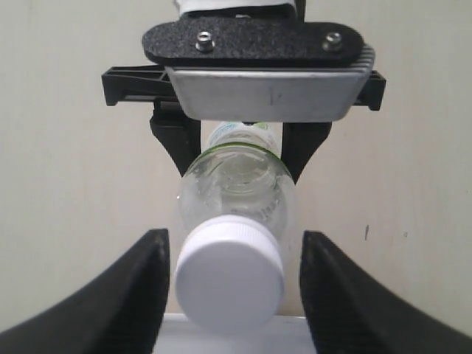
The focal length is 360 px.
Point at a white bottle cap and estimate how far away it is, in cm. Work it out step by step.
Pixel: (230, 268)
Opposite edges: (229, 215), (229, 333)
Size in the image = 333 − 215 = 118 px
Real size ≈ 3.8 cm
Depth = focal length × real size / size in the image = 360 × 3.8 / 118 = 11.6 cm
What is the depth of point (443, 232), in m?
0.327
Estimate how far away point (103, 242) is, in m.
0.387
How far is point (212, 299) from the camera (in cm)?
12.0
